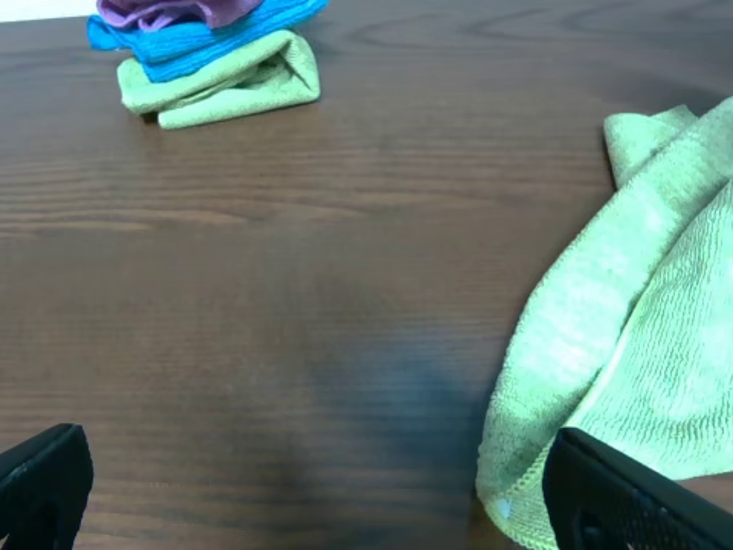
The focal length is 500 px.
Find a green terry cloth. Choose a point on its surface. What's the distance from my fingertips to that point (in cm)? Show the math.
Where the fingertips would meet: pixel (306, 451), depth ≈ 9.5 cm
Green terry cloth: pixel (263, 78), depth ≈ 39.2 cm
Ahead = object depth − fingertip depth = 39.2 − 9.5 = 29.7 cm
Right of the fingertips ≈ -3.7 cm
Down from the fingertips ≈ -19.0 cm
Straight-line distance = √(ahead² + right² + down²) = √(29.7² + (-3.7)² + (-19.0)²) = 35.5 cm
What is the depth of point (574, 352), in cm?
23.2
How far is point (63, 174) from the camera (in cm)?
36.1
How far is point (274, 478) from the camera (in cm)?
21.2
